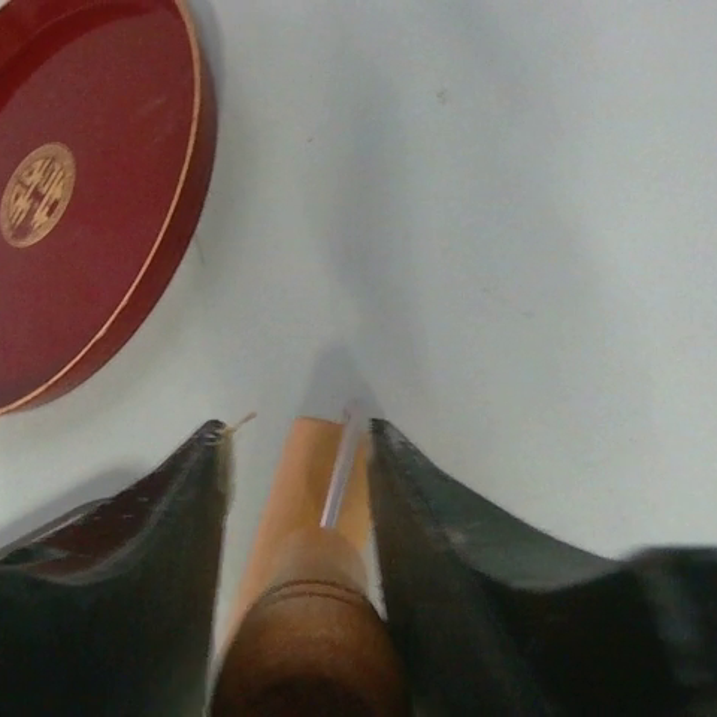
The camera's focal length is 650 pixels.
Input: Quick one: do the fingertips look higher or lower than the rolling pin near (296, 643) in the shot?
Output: higher
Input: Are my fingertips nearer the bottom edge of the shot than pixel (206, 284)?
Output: yes
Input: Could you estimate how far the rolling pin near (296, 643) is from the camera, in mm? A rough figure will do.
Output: 79
